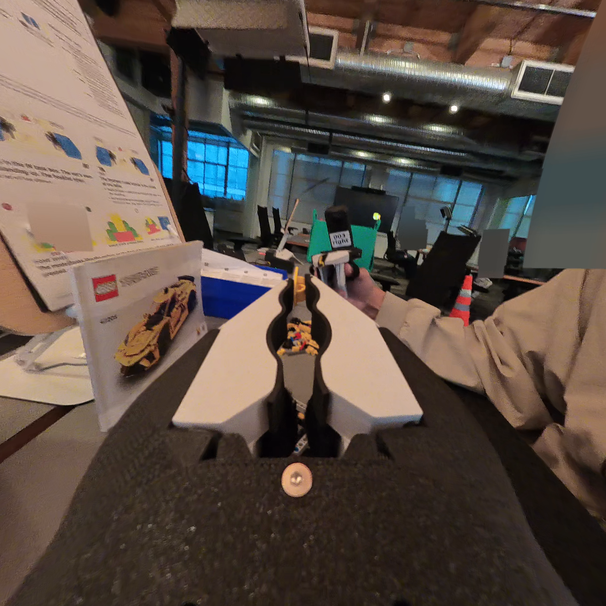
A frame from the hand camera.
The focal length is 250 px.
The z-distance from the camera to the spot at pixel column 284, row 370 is 456 mm.
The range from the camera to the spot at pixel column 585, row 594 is 199 mm.
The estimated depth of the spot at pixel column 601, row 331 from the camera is 316 mm.
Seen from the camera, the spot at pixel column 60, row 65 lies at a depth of 327 mm.
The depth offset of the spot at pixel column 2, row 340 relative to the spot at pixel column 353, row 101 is -2917 mm.
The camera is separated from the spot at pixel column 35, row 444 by 262 mm.
